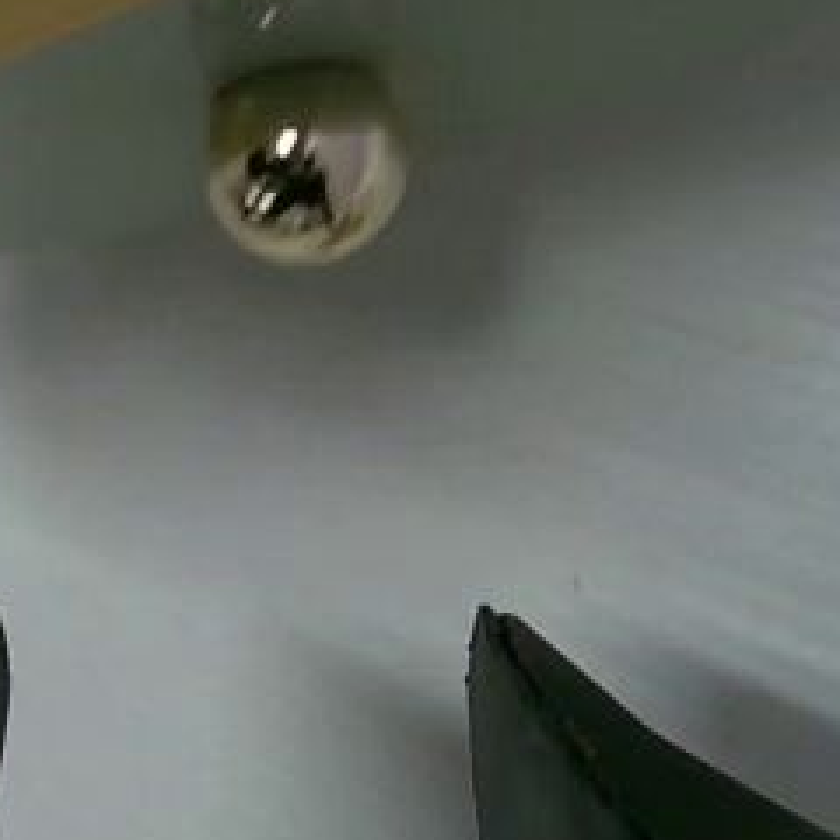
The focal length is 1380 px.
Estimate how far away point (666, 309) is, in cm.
18.8
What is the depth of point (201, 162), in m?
0.17
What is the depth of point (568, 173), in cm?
19.5
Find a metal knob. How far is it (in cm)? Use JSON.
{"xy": [306, 138], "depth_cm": 14.7}
